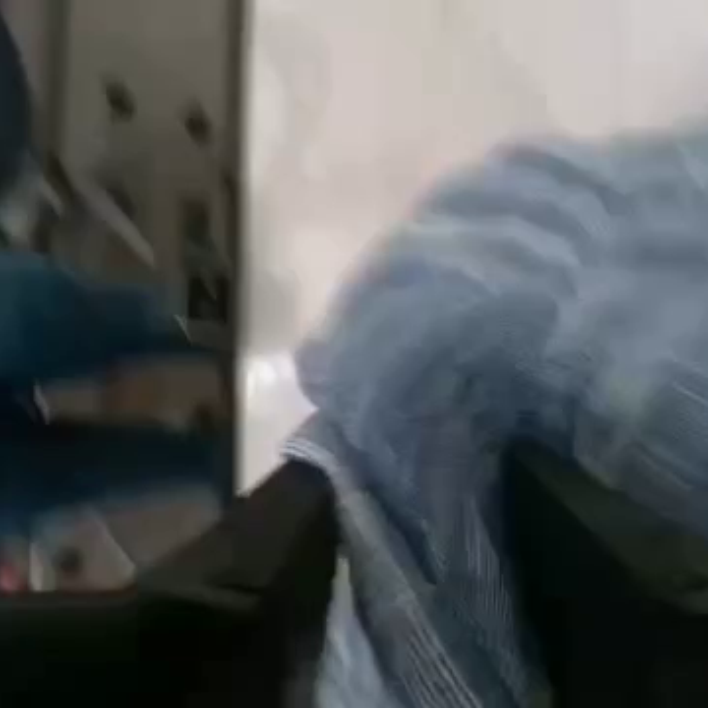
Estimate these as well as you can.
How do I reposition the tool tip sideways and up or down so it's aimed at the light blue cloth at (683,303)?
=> 5.2 cm right and 2.2 cm up
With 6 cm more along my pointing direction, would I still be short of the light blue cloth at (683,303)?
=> No
